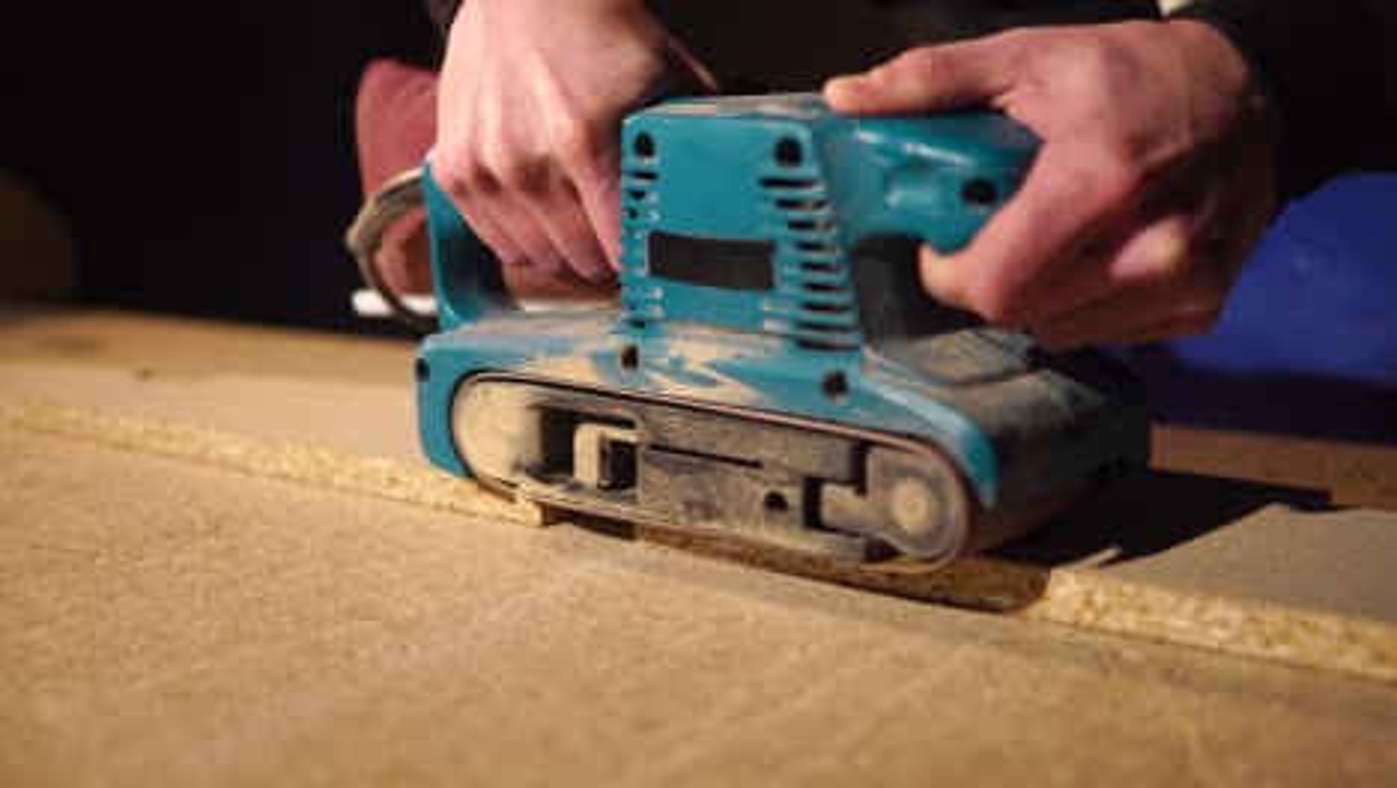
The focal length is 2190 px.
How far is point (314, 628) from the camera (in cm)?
94.0
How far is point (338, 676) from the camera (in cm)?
88.8
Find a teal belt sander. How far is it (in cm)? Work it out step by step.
Pixel: (780, 350)
Edge pixels: (434, 332), (1138, 386)
Size in the image = sqrt((1138 - 434)**2 + (386 - 332)**2) = 706 px
Real size ~ 30.0 cm
Depth = focal length * real size / size in the image = 2190 * 30.0 / 706 = 93.1 cm
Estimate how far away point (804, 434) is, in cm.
92.7
